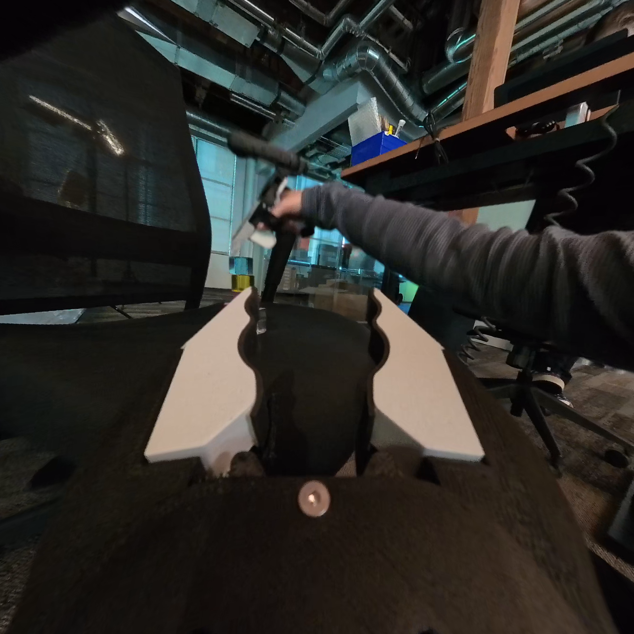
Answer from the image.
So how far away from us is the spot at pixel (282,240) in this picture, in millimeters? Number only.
628
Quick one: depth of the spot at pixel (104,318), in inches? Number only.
86.1
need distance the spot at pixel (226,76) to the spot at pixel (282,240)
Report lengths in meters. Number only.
3.825
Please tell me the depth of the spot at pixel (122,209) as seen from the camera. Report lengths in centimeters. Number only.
48.0
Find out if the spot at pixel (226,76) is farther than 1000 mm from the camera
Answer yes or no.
yes
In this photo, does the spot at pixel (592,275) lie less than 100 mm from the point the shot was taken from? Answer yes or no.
no
